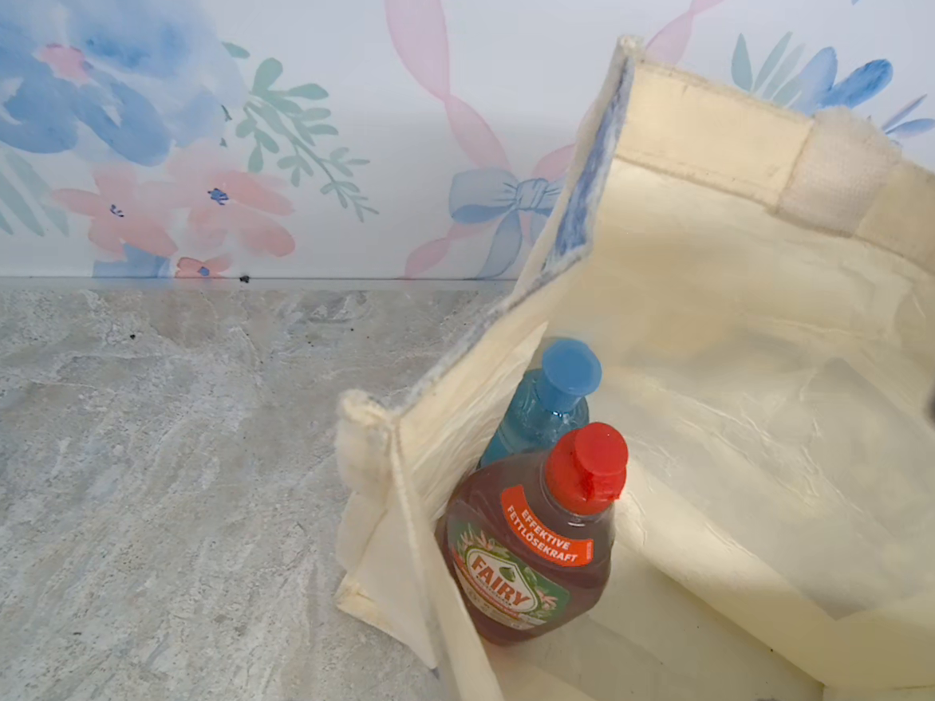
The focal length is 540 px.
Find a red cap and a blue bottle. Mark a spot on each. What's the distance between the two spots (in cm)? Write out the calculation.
Red cap: at (588, 458), depth ≈ 19.4 cm
Blue bottle: at (546, 412), depth ≈ 26.9 cm
Difference in the image plane ≈ 2.1 cm
Depth difference = 26.9 - 19.4 = 7.5 cm
Distance = √(difference in the image plane² + depth difference²) = √(2.1² + 7.5²) = 7.8 cm
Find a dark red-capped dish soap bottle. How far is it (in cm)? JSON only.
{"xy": [524, 528], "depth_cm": 22.5}
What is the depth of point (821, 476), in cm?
31.7
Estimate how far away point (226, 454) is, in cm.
35.8
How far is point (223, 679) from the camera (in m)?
0.300
